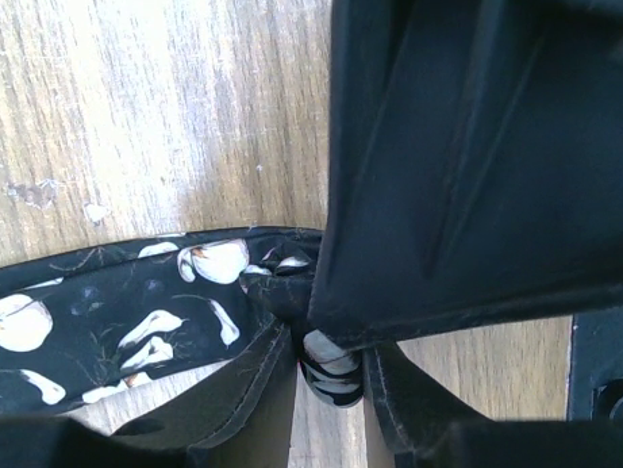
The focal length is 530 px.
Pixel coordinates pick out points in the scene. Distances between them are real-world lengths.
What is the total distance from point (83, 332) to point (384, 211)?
0.103 m

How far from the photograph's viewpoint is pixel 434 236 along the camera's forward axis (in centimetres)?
8.4

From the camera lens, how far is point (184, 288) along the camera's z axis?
0.504 ft

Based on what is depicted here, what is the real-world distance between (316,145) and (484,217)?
83 millimetres

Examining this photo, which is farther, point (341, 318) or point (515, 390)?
point (515, 390)

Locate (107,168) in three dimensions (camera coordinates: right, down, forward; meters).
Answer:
(-0.056, -0.018, 0.151)

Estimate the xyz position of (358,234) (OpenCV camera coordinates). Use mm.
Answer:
(9, 0, 97)

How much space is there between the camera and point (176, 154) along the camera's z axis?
15.2 centimetres

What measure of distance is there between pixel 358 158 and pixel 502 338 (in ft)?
0.362

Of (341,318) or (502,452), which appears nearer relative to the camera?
(502,452)

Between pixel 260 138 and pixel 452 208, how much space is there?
8.5cm

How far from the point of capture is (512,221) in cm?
7.4

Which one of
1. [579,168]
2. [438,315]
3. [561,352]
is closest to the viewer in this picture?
[579,168]

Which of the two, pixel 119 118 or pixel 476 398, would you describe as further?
pixel 476 398

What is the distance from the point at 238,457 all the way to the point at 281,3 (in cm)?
11.8

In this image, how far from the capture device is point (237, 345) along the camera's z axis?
6.22 inches

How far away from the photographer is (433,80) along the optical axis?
7.8cm

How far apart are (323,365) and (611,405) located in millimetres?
124

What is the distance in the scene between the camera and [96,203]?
0.153 m

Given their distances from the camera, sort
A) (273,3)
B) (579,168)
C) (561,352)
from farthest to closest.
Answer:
(561,352), (273,3), (579,168)

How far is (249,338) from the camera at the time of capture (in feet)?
0.518

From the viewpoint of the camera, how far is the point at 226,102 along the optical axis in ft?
0.491

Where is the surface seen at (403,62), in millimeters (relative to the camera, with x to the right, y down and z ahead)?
(14, -26, 81)
